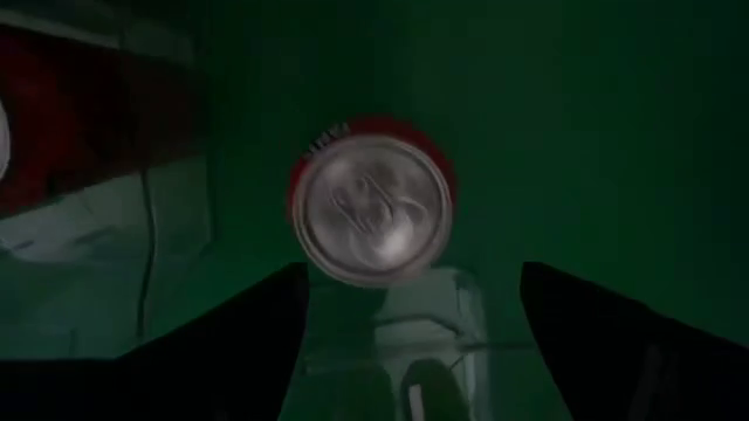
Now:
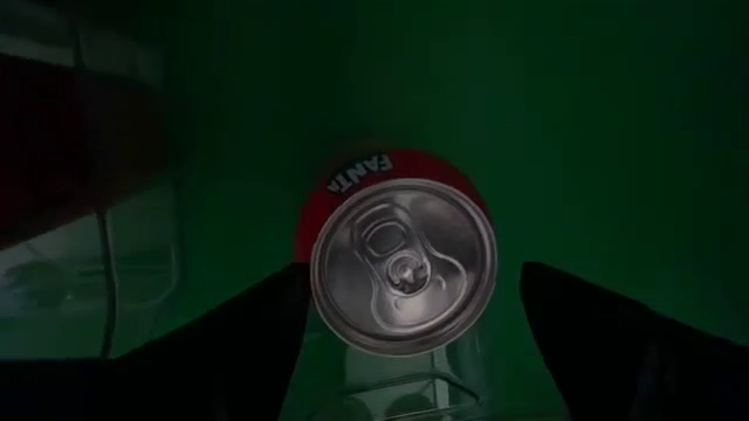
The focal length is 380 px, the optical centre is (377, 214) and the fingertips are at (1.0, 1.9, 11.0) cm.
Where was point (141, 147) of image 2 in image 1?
[176, 120]
